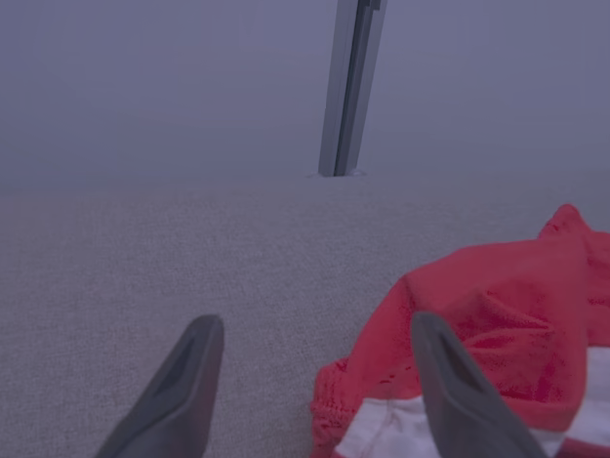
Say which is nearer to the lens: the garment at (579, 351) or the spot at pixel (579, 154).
the garment at (579, 351)
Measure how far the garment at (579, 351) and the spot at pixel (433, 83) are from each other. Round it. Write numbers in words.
seventy centimetres
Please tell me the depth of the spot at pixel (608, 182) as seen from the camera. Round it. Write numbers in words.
fifty-two centimetres
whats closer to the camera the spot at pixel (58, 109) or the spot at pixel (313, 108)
the spot at pixel (58, 109)
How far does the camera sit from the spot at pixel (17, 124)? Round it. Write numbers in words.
sixty centimetres
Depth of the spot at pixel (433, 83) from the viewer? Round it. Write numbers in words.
seventy-seven centimetres
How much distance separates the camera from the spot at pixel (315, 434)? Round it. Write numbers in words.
sixteen centimetres
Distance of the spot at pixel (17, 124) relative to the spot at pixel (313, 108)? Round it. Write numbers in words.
thirty-eight centimetres
